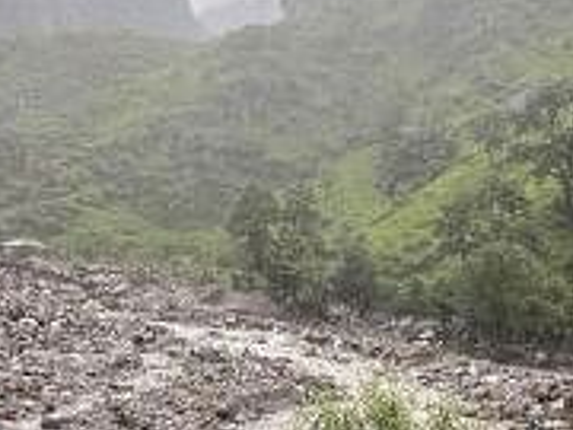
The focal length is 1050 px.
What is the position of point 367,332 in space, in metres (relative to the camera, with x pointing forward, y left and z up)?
(52.07, -4.11, -5.79)

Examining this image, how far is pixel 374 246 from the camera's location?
235 feet

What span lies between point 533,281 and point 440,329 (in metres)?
5.91

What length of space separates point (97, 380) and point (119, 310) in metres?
19.2

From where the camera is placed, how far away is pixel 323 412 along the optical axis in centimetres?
1751

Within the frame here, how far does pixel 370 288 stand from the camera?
57160mm

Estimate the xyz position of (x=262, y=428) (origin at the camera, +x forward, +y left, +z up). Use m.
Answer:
(31.58, 0.64, -6.29)

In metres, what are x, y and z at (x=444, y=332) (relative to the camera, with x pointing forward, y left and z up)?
(49.86, -7.59, -5.58)

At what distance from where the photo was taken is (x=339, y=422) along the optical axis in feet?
57.2

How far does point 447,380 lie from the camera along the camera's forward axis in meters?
40.4

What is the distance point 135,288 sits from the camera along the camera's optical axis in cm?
6562

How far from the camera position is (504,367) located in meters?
43.0

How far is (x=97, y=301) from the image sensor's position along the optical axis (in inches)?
2244

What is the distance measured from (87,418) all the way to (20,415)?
1.80 meters

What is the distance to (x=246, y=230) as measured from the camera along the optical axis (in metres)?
62.3
